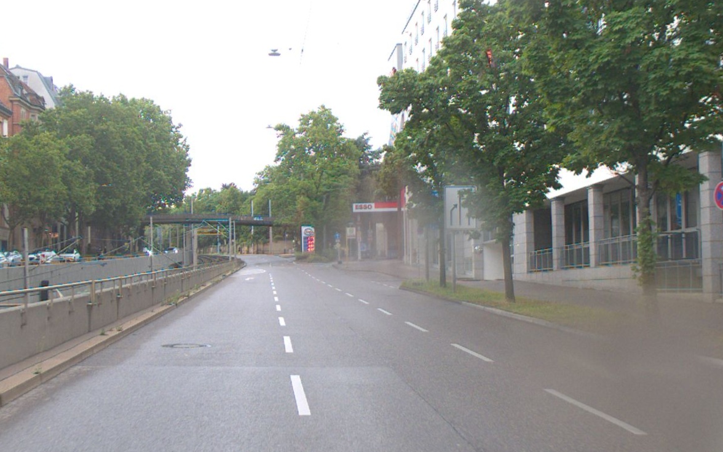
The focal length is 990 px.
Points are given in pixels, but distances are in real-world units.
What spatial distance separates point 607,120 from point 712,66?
3.66 m

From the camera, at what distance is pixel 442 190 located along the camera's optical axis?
42.0 m

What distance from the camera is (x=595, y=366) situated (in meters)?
14.4

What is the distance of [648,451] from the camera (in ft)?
26.9

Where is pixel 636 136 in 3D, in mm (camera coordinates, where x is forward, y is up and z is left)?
(18658, 1578, -5088)

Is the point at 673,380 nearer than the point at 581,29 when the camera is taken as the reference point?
Yes

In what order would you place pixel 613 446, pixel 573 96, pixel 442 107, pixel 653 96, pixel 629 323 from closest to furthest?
pixel 613 446, pixel 653 96, pixel 573 96, pixel 629 323, pixel 442 107

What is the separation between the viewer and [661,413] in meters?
10.1

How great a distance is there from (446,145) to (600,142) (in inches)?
541

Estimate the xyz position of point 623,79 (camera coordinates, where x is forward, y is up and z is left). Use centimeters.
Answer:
(1830, 253, -474)

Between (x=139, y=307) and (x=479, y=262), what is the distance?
3873 cm

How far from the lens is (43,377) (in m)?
11.5

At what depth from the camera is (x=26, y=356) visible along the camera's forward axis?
12.9m

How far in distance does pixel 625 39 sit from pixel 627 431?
10.1 meters

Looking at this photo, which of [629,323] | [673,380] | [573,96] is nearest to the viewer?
[673,380]

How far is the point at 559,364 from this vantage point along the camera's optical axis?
47.4 feet

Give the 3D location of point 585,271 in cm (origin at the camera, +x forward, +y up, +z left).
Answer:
(3994, -175, -893)

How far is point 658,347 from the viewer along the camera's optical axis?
1646 cm

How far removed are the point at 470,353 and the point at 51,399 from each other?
7.49m

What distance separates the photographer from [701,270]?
29.9m

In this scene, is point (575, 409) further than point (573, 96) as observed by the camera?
No

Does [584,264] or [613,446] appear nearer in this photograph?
[613,446]

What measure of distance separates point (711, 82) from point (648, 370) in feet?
18.7
